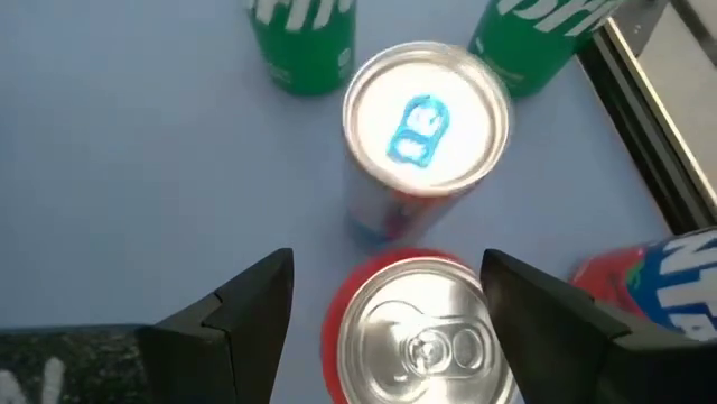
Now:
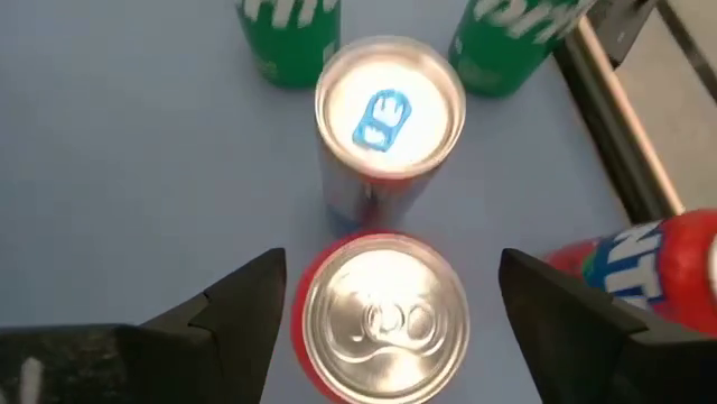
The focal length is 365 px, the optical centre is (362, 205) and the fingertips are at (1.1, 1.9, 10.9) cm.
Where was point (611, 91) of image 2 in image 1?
[642, 87]
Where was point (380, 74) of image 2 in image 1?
[413, 81]
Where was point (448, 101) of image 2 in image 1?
[491, 111]
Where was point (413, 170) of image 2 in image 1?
[454, 185]
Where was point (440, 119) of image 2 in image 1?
[483, 130]
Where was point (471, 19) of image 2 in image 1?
[493, 16]
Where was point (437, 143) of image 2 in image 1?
[479, 156]
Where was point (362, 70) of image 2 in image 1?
[394, 76]
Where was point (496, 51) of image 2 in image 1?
[523, 48]
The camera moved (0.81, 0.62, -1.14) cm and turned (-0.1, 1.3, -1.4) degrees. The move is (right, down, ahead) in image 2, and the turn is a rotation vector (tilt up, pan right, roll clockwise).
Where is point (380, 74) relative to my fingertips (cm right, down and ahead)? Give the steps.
Same point in image 1: (413, 81)
Lens distortion: small
Without the rotation = (413, 81) rotated by (0.1, -1.3, 1.4) degrees = (408, 82)
Parallax in x = 408 - 380 = 28 px
Pixels from centre = 408 - 362 = 46 px
Depth = (focal length × move right - pixels from centre × move ahead) / parallax = (365 × 0.81 - 46 × (-1.14)) / 28 = (295.65 - (-52.44)) / 28 = 348.09 / 28 = 12.4 cm
Right of the camera = (x - centre x) × depth / focal length = (380 - 362) × 12.4 / 365 = 0.6 cm
Down from the camera = (y - centre y) × depth / focal length = (74 - 205) × 12.4 / 365 = -4.5 cm
From the fingertips = (right, down, depth) - fingertips = (0.6, -4.5, 12.4) - (1.1, 1.9, 10.9) = (-0.5, -6.4, 1.5) cm
If I closed now, would that point be between the fingertips? no
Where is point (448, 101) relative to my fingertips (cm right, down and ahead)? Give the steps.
Same point in image 1: (491, 111)
Lens distortion: small
Without the rotation = (491, 111) rotated by (0.1, -1.3, 1.4) degrees = (484, 114)
Parallax in x = 484 - 448 = 36 px
Pixels from centre = 484 - 362 = 122 px
Depth = (focal length × move right - pixels from centre × move ahead) / parallax = (365 × 0.81 - 122 × (-1.14)) / 36 = (295.65 - (-139.08)) / 36 = 434.73 / 36 = 12.1 cm
Right of the camera = (x - centre x) × depth / focal length = (448 - 362) × 12.1 / 365 = 2.9 cm
Down from the camera = (y - centre y) × depth / focal length = (101 - 205) × 12.1 / 365 = -3.4 cm
From the fingertips = (right, down, depth) - fingertips = (2.9, -3.4, 12.1) - (1.1, 1.9, 10.9) = (1.8, -5.3, 1.2) cm
If I closed now, would that point be between the fingertips? no
